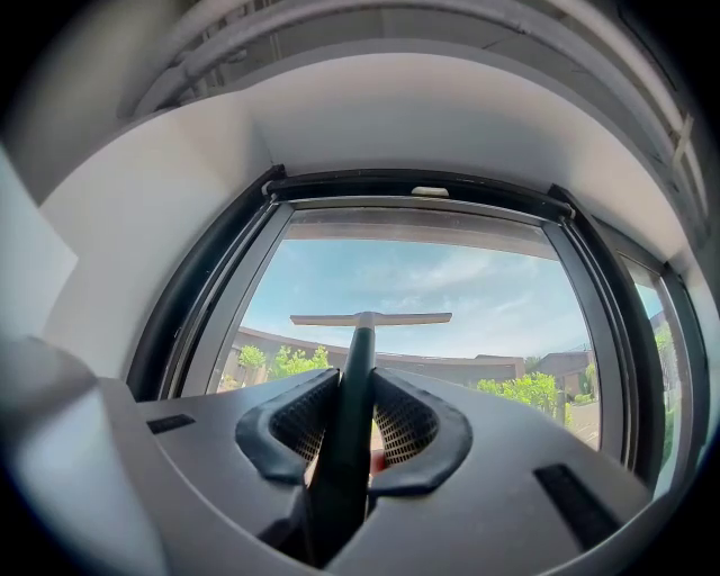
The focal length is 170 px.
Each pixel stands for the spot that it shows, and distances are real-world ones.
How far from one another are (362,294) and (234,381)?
0.961 feet

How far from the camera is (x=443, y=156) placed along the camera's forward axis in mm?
364

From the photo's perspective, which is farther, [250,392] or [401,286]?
[401,286]

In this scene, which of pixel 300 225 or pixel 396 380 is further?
pixel 300 225

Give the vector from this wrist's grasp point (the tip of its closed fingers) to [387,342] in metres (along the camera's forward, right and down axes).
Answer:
(0.163, 0.058, 0.041)

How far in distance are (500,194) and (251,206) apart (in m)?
0.583

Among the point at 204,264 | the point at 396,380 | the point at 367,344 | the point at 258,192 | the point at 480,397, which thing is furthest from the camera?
the point at 258,192

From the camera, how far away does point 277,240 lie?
1.394 feet

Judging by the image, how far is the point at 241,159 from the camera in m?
0.332

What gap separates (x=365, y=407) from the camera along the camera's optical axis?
0.085 meters

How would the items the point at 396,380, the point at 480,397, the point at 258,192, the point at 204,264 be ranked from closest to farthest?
the point at 480,397 < the point at 396,380 < the point at 204,264 < the point at 258,192

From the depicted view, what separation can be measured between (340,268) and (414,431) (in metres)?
0.318

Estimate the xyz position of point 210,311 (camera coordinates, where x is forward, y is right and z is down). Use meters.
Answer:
(0.247, -0.260, 0.046)

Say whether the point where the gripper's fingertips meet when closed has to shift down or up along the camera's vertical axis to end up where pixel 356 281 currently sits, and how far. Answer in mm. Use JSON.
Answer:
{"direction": "up", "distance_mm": 60}

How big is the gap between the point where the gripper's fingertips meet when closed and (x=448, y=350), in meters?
0.214

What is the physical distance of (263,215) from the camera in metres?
0.367

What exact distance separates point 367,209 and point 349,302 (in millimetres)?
285

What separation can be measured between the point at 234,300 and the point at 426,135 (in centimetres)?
59.1

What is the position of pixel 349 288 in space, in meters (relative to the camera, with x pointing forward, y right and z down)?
(0.328, -0.014, 0.006)

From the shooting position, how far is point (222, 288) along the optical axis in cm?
27.0

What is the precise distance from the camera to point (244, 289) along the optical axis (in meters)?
0.326

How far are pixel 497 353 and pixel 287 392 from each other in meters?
0.316

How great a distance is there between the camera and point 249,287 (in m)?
0.338

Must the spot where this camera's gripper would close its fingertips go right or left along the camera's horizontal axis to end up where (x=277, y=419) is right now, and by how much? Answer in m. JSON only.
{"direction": "left", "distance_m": 0.023}

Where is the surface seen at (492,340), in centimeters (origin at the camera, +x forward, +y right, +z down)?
(23.7, 23.1, 9.4)

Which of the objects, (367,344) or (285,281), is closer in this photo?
(367,344)

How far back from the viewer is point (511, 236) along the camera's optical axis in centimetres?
34.6
